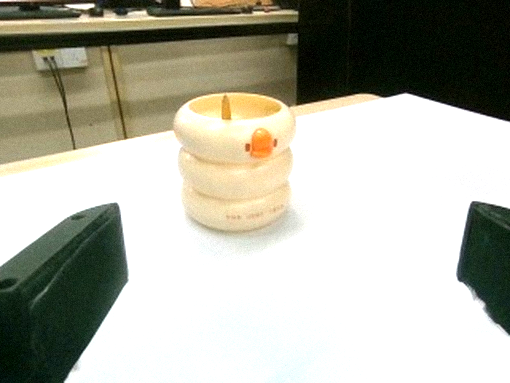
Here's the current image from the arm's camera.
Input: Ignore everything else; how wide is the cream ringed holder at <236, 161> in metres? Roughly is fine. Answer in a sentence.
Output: The cream ringed holder at <236, 161> has a width of 0.10 metres.
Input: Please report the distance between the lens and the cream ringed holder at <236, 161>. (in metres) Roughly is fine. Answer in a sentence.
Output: The cream ringed holder at <236, 161> appears at a camera distance of 0.26 metres.
